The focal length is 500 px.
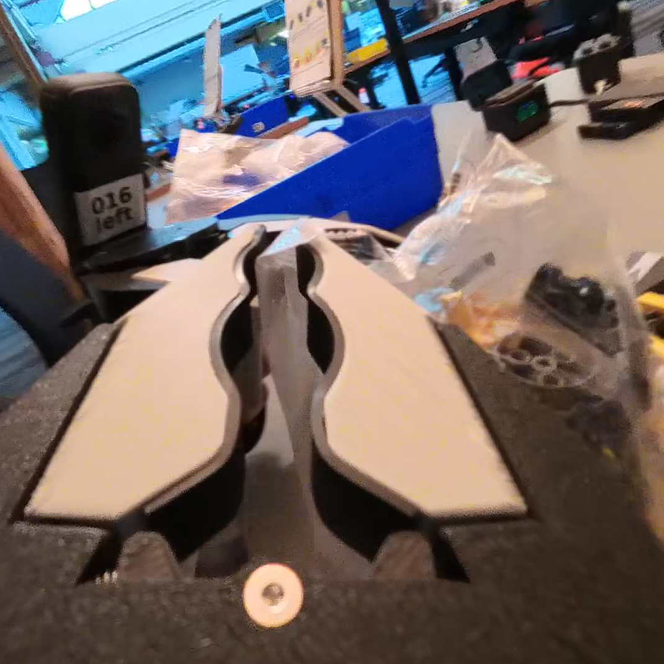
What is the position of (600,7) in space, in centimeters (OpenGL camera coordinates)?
(105.7, 130.7, -197.0)

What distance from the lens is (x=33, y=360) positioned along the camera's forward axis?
3.038m

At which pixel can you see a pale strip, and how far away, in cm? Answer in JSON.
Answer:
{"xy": [282, 302], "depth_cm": 13.3}

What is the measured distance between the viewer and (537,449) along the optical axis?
7.7cm

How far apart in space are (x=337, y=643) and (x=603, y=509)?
0.130 feet

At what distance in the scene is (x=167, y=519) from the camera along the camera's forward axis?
0.067 metres

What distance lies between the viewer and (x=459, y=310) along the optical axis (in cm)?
15.7

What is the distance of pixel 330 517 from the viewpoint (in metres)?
0.082

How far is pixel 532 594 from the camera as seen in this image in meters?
0.062

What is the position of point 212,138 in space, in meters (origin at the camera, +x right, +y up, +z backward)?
(-0.162, 0.261, -0.631)

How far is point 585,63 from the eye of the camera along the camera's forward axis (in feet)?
2.154

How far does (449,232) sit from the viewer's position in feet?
0.539
